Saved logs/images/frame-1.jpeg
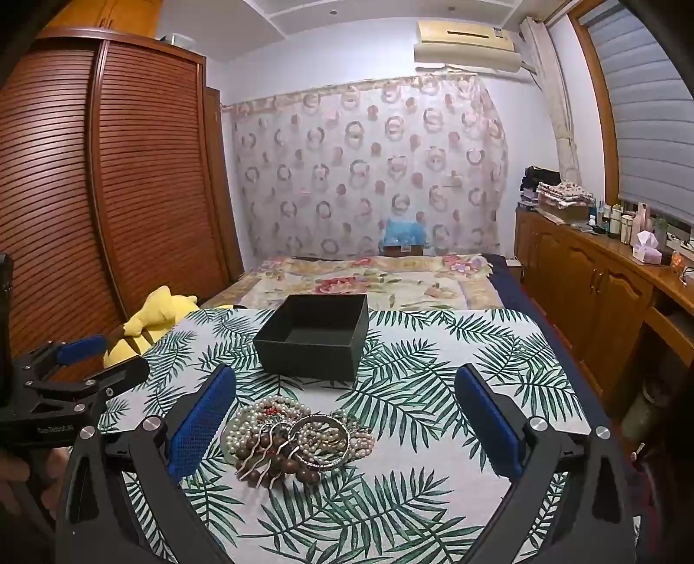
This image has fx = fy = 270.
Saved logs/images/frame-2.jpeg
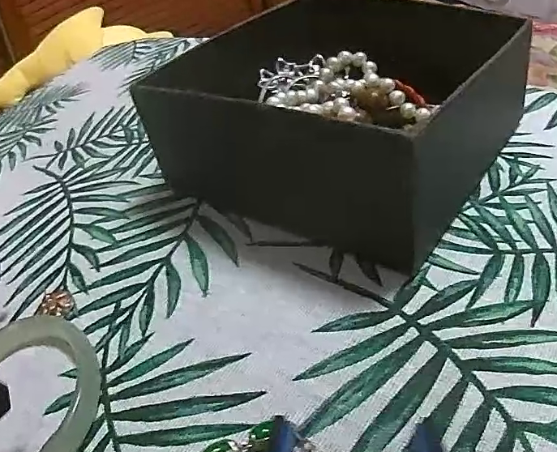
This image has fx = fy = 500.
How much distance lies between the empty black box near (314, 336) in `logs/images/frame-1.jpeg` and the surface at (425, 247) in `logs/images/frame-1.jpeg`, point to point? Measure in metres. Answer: 1.88
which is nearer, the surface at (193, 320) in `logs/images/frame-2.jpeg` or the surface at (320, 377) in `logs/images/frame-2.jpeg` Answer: surface at (320, 377) in `logs/images/frame-2.jpeg`
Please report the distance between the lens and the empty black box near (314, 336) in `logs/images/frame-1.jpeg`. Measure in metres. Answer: 0.41
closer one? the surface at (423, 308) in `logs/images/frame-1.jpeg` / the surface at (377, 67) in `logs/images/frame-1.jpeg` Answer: surface at (423, 308) in `logs/images/frame-1.jpeg`
